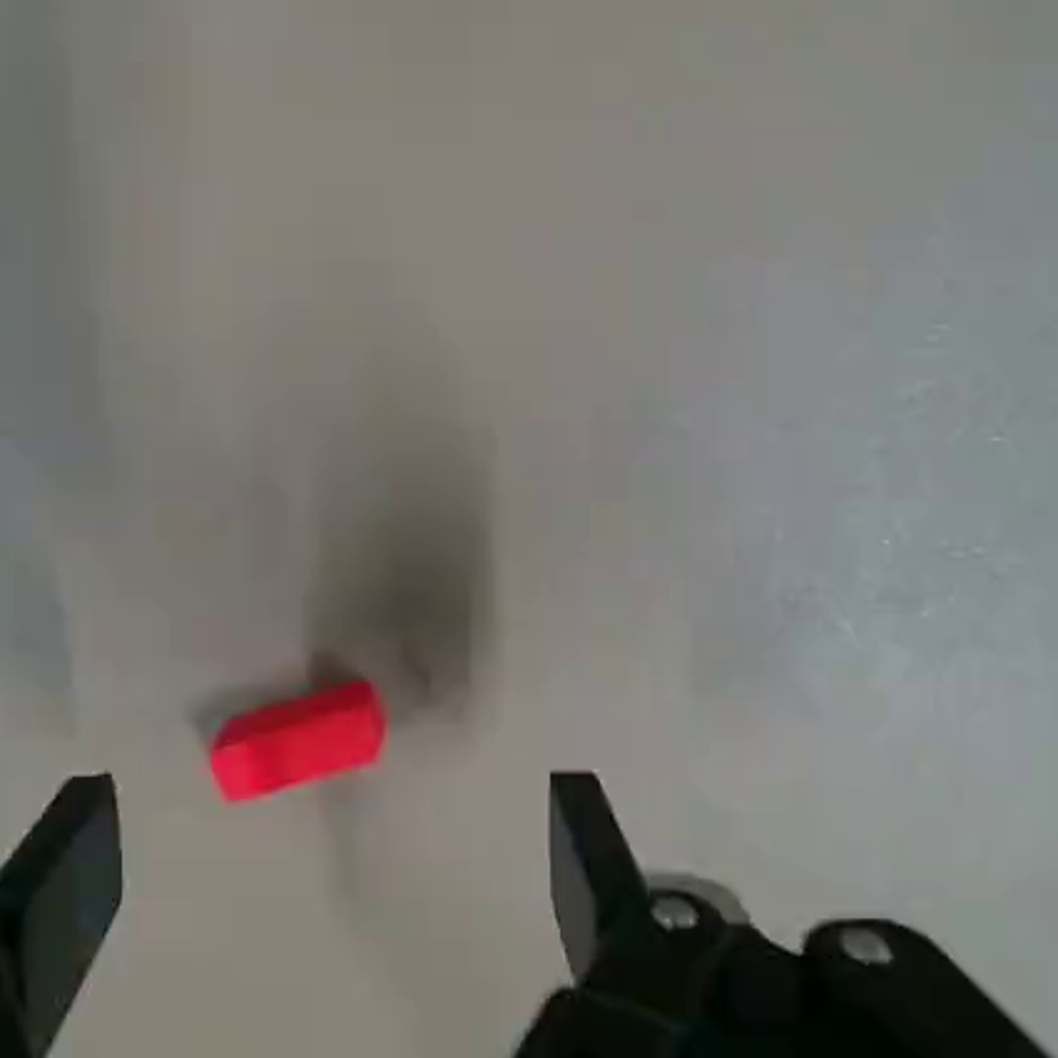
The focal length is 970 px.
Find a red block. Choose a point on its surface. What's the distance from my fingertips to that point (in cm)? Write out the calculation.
Where the fingertips would meet: at (340, 802), depth ≈ 15.6 cm
Red block: at (317, 735), depth ≈ 17.7 cm
Ahead = object depth - fingertip depth = 17.7 - 15.6 = 2.1 cm
Right of the fingertips ≈ -0.6 cm
Down from the fingertips ≈ -0.5 cm
Total distance = √(ahead² + right² + down²) = √(2.1² + (-0.6)² + (-0.5)²) = 2.2 cm
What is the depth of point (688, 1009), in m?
0.09
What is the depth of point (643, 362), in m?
0.17
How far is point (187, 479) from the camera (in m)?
0.18
